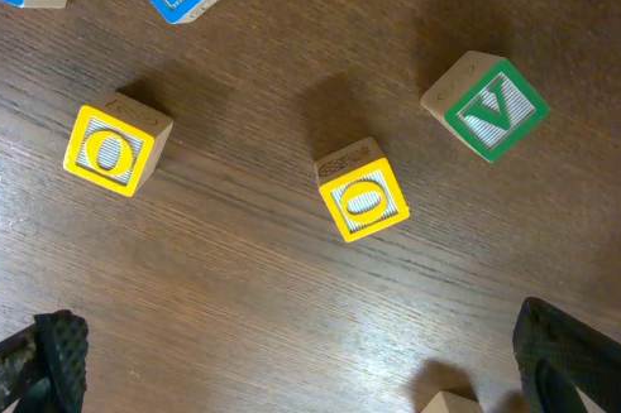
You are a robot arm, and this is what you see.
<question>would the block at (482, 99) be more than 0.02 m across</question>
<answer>yep</answer>
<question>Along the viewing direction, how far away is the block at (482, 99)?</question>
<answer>15.4 cm.</answer>
